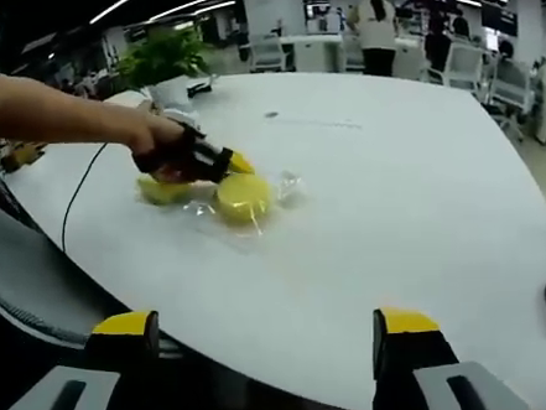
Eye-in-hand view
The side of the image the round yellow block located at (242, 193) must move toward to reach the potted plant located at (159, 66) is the left.
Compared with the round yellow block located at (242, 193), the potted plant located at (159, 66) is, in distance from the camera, farther.
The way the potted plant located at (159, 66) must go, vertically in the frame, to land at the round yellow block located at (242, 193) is down.
